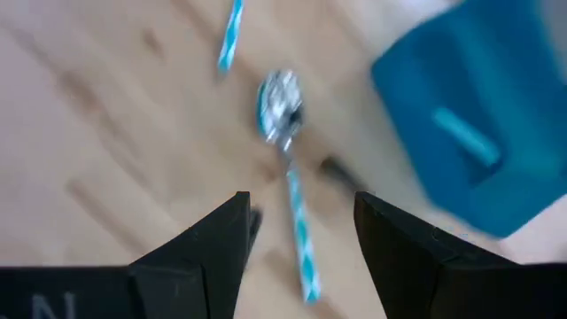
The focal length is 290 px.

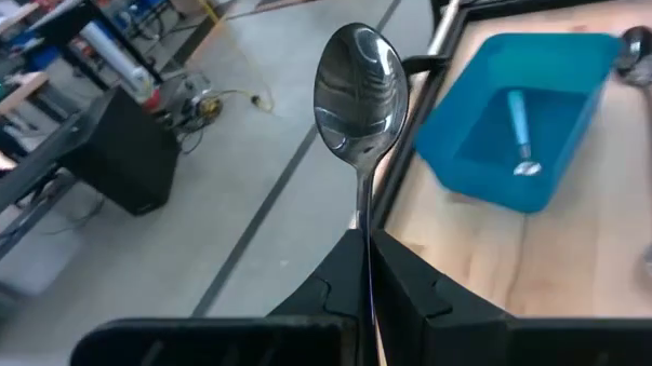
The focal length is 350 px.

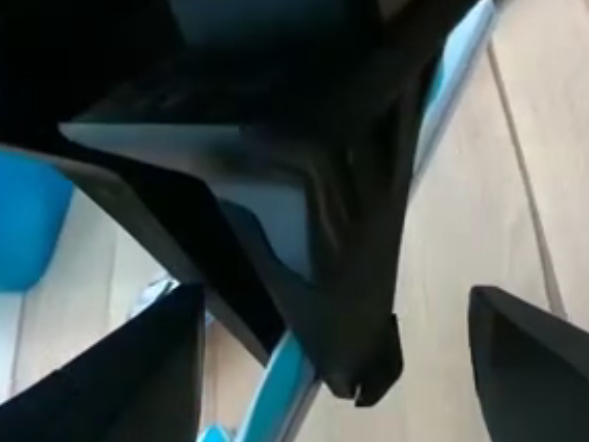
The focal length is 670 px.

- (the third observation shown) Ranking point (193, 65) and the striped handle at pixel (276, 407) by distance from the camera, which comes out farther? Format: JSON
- {"answer": "striped handle at pixel (276, 407)"}
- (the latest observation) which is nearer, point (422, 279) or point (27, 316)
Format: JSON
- {"answer": "point (422, 279)"}
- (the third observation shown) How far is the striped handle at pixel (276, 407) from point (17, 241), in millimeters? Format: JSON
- {"answer_mm": 223}
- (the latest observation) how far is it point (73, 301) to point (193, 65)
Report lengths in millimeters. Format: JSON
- {"answer_mm": 250}
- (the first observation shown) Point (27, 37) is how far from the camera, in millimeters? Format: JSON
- {"answer_mm": 218}
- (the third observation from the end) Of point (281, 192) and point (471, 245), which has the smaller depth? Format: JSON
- {"answer": "point (471, 245)"}
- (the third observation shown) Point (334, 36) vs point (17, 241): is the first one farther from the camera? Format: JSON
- {"answer": false}
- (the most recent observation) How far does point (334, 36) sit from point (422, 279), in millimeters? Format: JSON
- {"answer_mm": 166}
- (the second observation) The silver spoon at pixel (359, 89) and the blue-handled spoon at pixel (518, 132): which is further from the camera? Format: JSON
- {"answer": "blue-handled spoon"}
